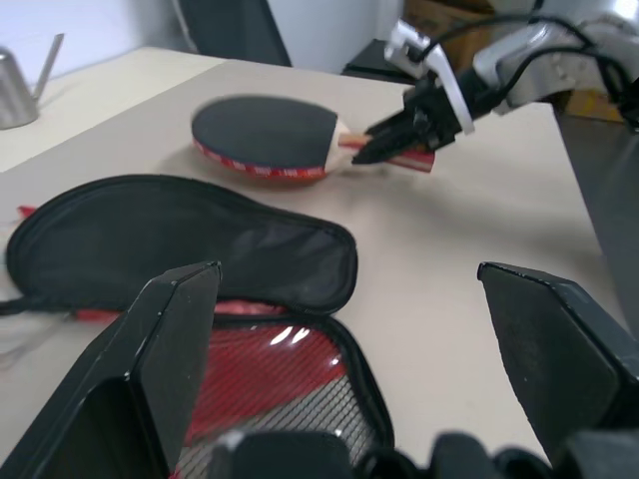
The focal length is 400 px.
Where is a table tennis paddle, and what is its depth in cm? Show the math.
Location: (265, 152)
Edges: (192, 130), (363, 145)
Size in the image = sqrt((363 - 192)**2 + (145 - 130)**2) = 172 px
Real size ~ 17.8 cm
Depth = focal length * real size / size in the image = 400 * 17.8 / 172 = 41.4 cm
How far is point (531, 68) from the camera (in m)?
0.314
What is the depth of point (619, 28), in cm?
27.5
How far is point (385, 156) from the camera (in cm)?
37.7
